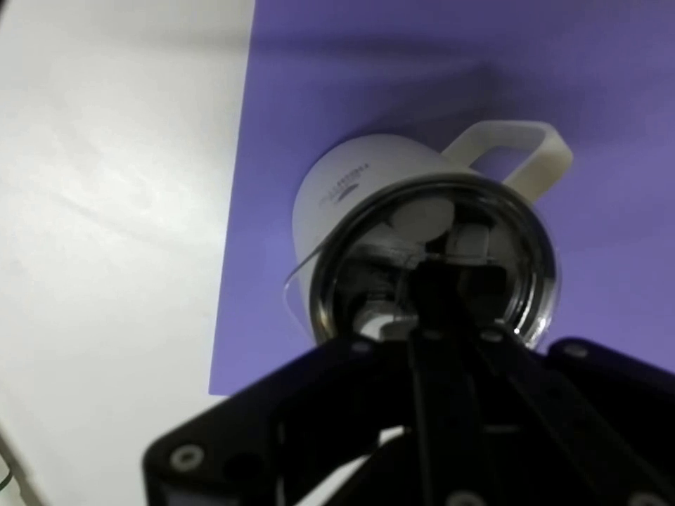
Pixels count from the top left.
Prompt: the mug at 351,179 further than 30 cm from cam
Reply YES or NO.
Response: NO

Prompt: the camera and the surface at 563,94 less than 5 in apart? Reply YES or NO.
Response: NO

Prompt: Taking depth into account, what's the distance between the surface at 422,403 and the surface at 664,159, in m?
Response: About 0.250 m

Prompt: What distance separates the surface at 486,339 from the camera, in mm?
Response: About 126 mm

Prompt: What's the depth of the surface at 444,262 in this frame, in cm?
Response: About 17.3 cm

